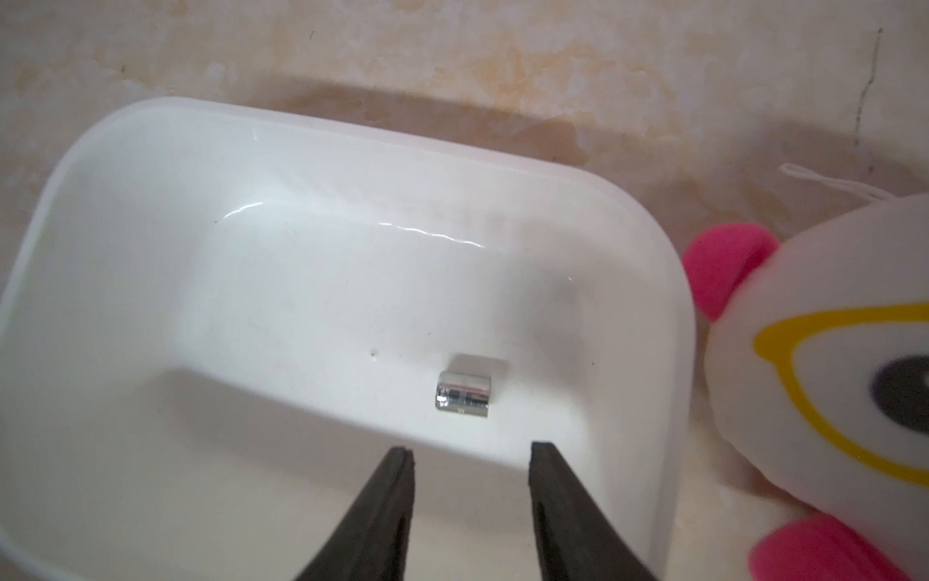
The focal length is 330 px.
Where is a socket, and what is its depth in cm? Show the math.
Position in the image: (464, 394)
Opposite edges: (436, 389), (489, 397)
Apparent size = sqrt((489 - 436)^2 + (397 - 389)^2) = 54 px
Actual size ≈ 2.6 cm
Distance from the camera = focal length * actual size / apparent size = 330 * 2.6 / 54 = 15.9 cm
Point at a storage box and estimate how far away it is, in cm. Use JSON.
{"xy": [151, 201], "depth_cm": 16.0}
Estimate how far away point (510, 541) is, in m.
0.157
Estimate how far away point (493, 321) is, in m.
0.167
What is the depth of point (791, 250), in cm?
11.5
